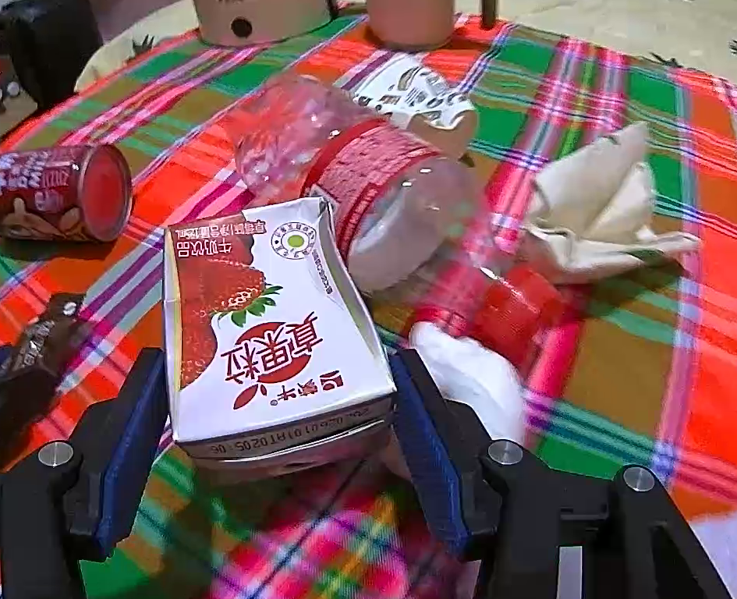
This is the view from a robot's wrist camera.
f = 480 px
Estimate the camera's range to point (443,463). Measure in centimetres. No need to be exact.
I'd say 8 cm.

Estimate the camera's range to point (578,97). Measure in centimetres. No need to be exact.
I'd say 29 cm.

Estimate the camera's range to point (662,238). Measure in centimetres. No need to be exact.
I'd say 18 cm.

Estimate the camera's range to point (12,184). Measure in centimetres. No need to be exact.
I'd say 19 cm.

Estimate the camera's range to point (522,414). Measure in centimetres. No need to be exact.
I'd say 13 cm.

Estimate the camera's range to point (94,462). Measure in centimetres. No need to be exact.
I'd say 7 cm.

